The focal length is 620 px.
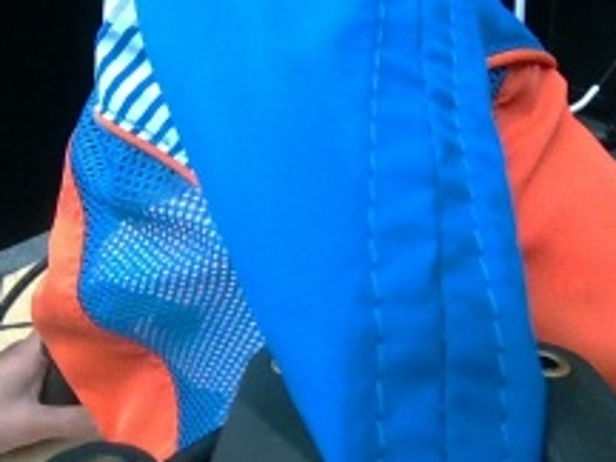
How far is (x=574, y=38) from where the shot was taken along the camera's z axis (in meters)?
1.75

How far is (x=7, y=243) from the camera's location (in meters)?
1.50

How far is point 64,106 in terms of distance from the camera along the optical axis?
138.3 centimetres

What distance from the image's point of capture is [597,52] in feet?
5.68

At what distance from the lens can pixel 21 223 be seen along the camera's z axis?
4.880 feet

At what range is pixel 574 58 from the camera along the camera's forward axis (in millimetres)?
1782
